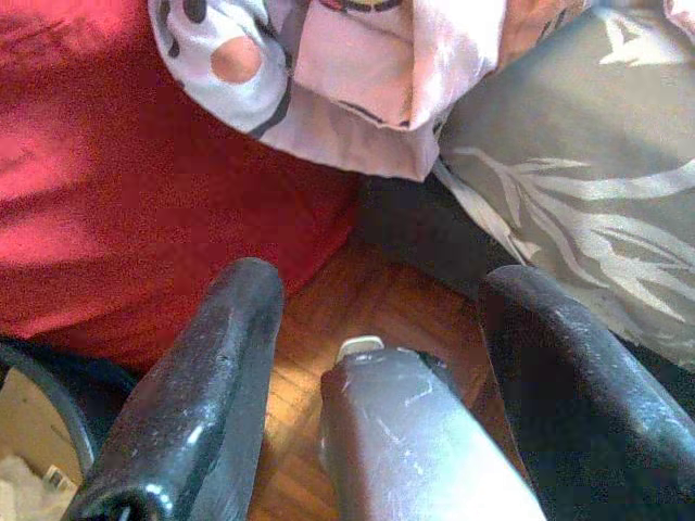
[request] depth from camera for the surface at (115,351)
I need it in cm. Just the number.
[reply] 42.3
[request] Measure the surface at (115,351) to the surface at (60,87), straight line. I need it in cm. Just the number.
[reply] 27.1
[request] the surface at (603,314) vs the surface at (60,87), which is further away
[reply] surface at (603,314)
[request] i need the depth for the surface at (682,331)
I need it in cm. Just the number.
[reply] 34.9
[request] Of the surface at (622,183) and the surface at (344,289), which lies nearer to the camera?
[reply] surface at (622,183)
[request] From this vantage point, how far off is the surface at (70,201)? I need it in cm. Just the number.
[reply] 28.4
